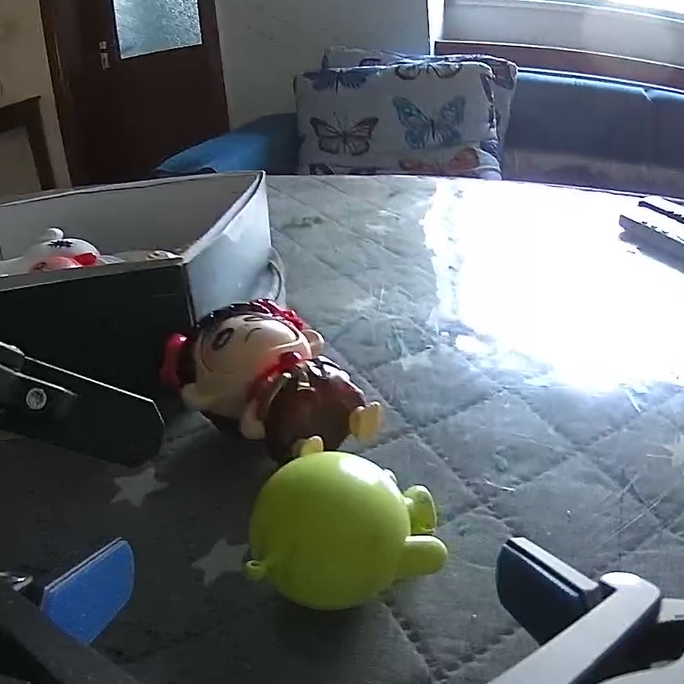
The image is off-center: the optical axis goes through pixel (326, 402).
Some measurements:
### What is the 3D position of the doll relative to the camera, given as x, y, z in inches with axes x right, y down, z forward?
(-0.6, -0.4, 8.9)

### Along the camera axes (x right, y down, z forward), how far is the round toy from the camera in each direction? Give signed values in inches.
(0.2, 1.4, 6.3)

